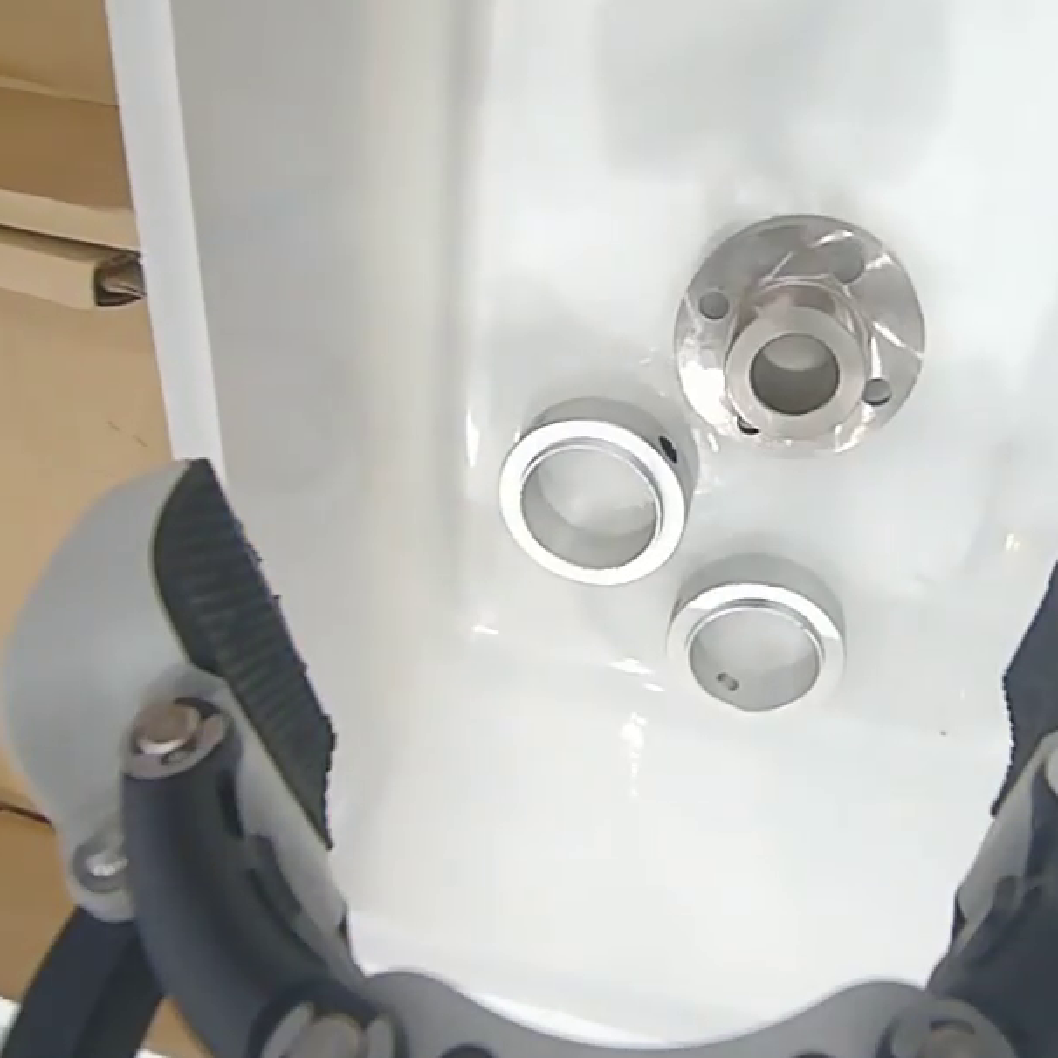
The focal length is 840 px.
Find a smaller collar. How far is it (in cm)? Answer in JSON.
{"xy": [758, 634], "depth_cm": 23.6}
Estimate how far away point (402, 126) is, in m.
0.182
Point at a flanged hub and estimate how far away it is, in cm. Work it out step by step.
Position in the image: (802, 357)
Edge pixels: (676, 333), (922, 333)
Size in pixels = 922 - 676 = 246 px
Physical size ~ 5.5 cm
Depth = focal length * physical size / size in pixels = 840 * 5.5 / 246 = 18.8 cm
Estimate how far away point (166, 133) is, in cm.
10.3
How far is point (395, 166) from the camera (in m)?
0.185
